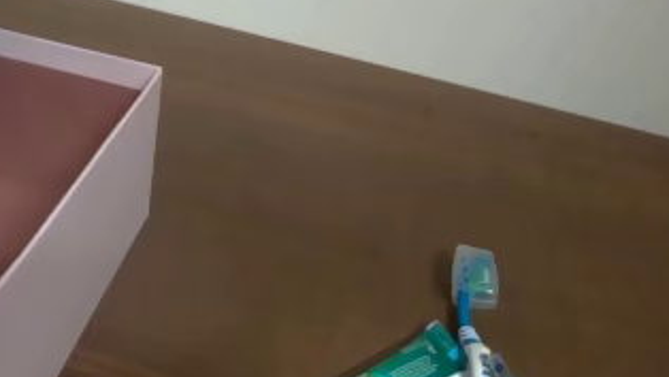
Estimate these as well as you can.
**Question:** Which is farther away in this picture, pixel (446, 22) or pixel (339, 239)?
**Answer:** pixel (446, 22)

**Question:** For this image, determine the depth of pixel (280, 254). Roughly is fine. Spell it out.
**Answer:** thirty-nine centimetres

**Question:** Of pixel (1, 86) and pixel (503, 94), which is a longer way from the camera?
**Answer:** pixel (503, 94)

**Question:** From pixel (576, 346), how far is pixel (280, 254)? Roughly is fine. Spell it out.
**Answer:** sixteen centimetres

